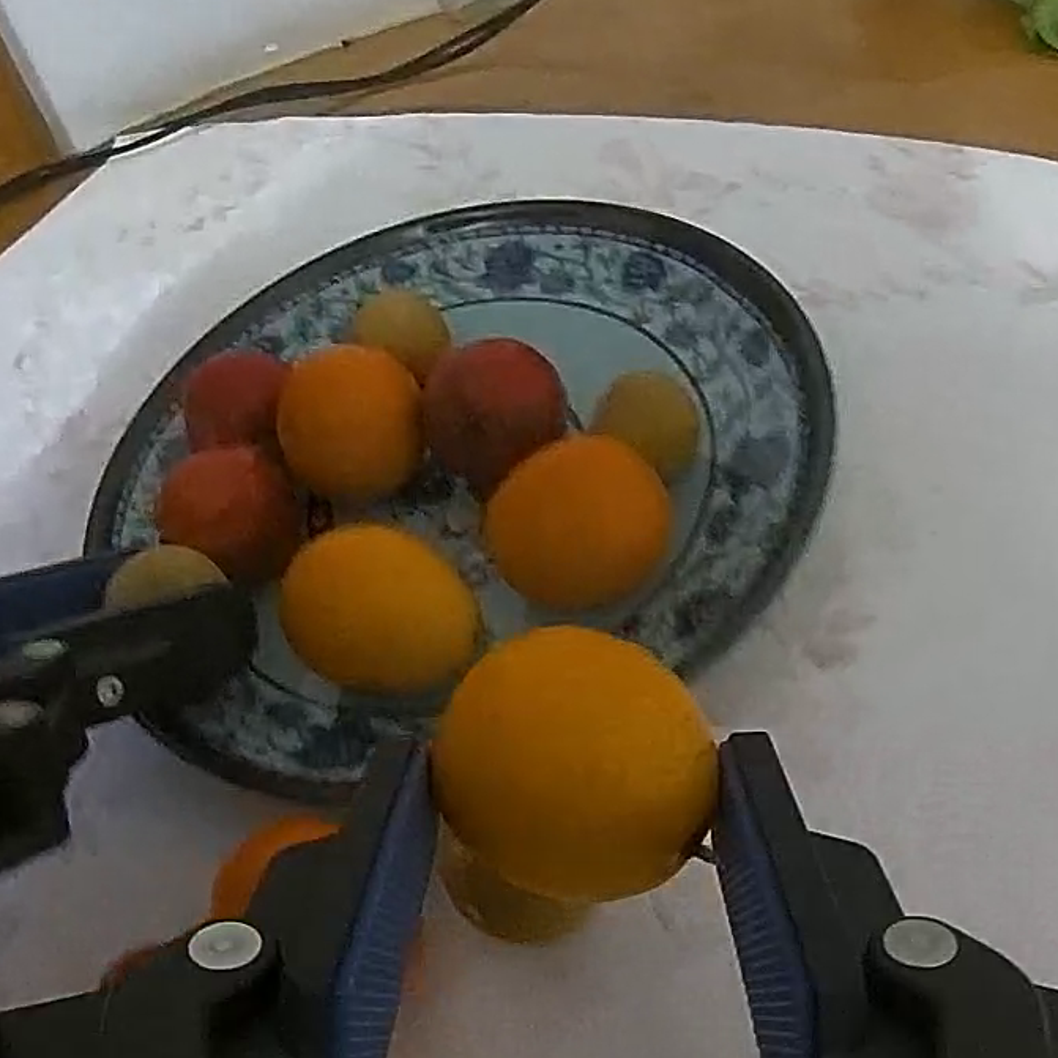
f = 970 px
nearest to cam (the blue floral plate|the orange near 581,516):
orange
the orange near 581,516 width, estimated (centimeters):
3.4
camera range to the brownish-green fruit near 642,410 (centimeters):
19.6
